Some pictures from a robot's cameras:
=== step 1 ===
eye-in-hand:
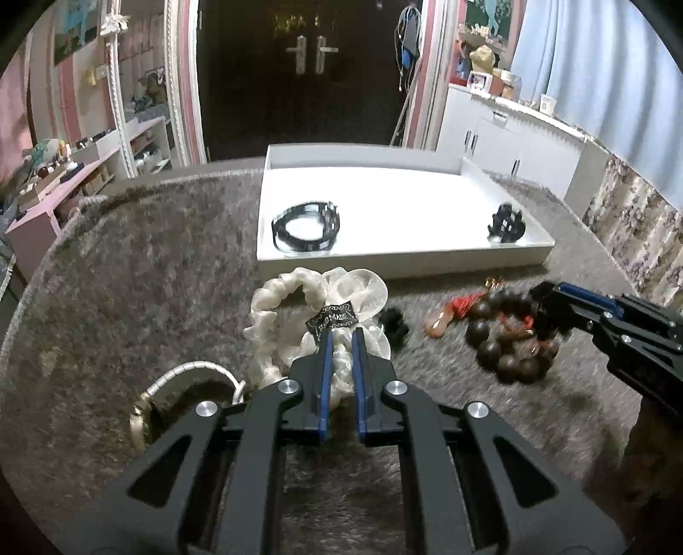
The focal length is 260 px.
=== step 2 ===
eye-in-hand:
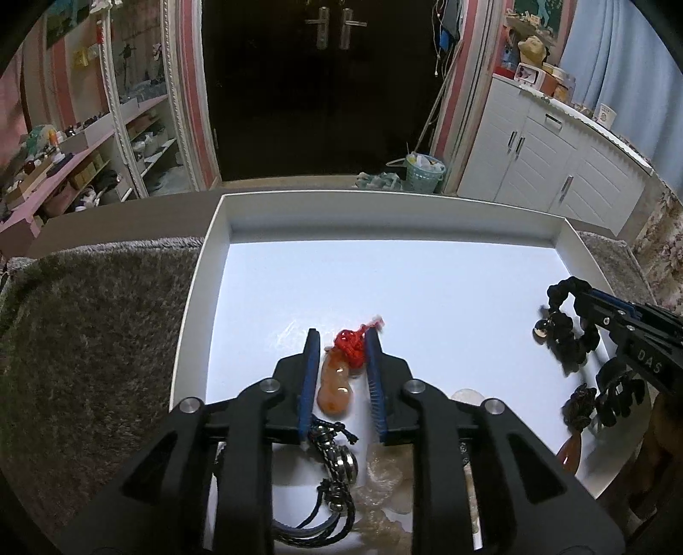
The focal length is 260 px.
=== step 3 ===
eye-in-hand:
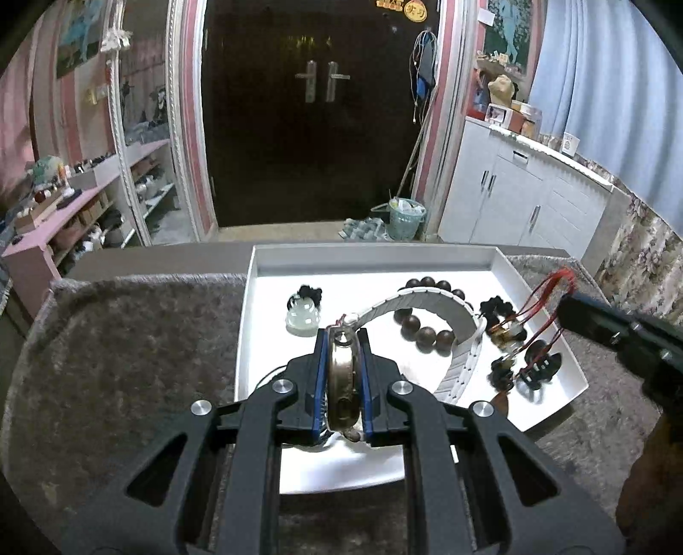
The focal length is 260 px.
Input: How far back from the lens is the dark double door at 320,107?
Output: 138 cm
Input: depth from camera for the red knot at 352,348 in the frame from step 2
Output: 12 cm
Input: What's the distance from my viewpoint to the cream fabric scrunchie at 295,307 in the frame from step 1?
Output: 14 cm
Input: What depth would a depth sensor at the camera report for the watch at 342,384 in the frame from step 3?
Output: 9 cm
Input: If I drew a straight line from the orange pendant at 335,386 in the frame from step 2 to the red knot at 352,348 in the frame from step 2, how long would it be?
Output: 2 cm
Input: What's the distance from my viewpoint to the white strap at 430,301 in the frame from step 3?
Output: 12 cm
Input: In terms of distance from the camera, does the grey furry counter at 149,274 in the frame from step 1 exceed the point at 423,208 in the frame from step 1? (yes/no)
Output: no
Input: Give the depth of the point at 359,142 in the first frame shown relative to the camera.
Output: 176 cm
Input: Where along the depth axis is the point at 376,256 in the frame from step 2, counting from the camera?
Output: 19 cm
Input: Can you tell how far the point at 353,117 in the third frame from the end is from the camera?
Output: 160 cm
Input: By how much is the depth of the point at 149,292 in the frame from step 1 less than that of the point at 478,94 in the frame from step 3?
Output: 93 cm
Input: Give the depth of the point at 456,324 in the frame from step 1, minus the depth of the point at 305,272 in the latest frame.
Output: -11 cm
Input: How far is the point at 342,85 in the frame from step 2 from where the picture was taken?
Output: 124 cm
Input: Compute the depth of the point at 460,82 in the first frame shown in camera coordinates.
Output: 117 cm
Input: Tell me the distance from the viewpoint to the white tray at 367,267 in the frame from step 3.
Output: 32 cm
